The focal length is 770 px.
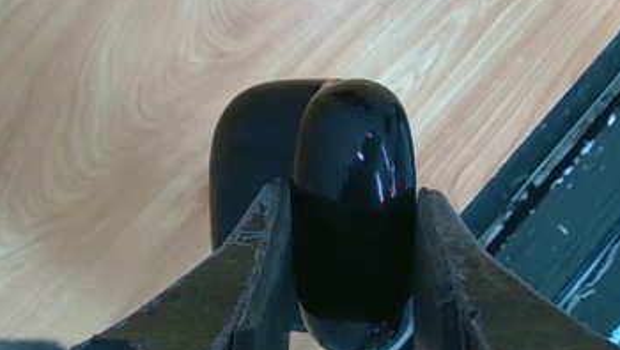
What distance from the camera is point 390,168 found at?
0.445ft

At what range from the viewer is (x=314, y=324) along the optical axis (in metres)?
0.141

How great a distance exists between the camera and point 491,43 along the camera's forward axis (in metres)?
0.394

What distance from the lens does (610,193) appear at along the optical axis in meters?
0.459

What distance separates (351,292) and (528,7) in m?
0.304

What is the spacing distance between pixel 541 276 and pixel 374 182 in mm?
350

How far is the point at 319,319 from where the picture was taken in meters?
0.140

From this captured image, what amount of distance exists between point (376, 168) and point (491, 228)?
1.036 ft

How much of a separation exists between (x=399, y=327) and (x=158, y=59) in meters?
0.219

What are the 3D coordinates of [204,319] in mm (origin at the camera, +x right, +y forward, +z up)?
(-11, 87, -16)

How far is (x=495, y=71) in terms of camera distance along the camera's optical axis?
40.0 cm

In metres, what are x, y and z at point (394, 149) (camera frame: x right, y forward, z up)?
(0.015, 0.136, 0.005)

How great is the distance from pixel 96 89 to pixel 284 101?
186 mm

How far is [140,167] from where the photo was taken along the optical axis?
34.0 centimetres

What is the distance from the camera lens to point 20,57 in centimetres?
30.8

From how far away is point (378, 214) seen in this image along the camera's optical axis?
134mm

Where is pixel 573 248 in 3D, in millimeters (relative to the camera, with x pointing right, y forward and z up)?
(160, 458, -44)
